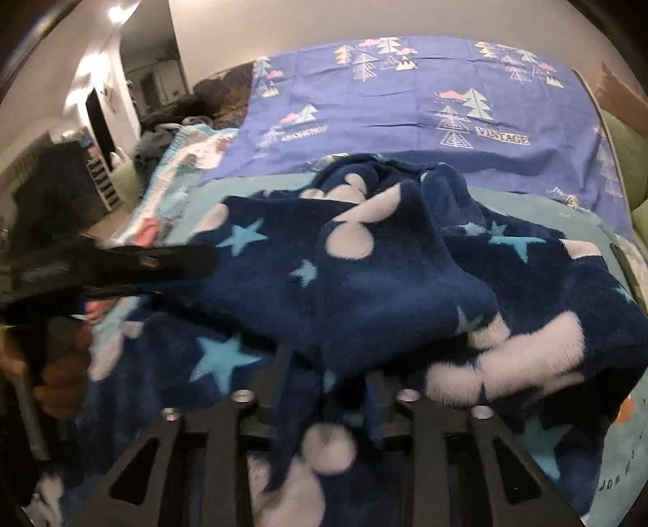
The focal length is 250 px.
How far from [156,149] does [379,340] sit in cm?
127.3

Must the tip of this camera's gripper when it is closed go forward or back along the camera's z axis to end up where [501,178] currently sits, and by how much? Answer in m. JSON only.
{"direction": "forward", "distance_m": 0.318}

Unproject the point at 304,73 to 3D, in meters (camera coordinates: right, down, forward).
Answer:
(-0.097, -0.921, 0.796)

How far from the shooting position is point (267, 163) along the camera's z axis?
668mm

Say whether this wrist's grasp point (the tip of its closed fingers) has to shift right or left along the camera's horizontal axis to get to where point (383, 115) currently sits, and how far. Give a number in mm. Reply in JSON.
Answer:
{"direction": "right", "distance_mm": 168}

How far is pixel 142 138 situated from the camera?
82.8 cm

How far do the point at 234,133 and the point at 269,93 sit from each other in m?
0.250

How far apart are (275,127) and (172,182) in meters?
0.465

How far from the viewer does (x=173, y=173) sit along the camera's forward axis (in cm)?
81.8

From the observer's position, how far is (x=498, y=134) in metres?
0.475

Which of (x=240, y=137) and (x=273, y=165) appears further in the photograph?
(x=240, y=137)

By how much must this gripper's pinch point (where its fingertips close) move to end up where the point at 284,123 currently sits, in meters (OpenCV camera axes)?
(-0.163, -0.648, 0.669)

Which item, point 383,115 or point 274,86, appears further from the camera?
point 274,86

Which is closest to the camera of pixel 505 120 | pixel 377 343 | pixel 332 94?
pixel 377 343

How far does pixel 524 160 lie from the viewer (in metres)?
0.436

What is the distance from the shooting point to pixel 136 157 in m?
0.821

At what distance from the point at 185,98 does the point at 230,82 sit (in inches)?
10.17

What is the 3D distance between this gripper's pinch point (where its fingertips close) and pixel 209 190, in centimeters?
57.3

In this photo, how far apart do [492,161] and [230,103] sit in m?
1.206

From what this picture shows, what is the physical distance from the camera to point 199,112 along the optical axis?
96.1 centimetres

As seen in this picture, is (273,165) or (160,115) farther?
(160,115)

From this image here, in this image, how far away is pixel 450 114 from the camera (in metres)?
0.532

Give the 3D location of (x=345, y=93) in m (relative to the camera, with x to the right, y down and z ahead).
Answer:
(0.068, -0.700, 0.716)

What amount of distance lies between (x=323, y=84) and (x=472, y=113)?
0.585 meters

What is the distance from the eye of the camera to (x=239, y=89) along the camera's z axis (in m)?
0.913

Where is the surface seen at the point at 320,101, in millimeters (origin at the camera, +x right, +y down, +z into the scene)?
(-23, -696, 763)

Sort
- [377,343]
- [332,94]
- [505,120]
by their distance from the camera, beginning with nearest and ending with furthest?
[377,343]
[505,120]
[332,94]
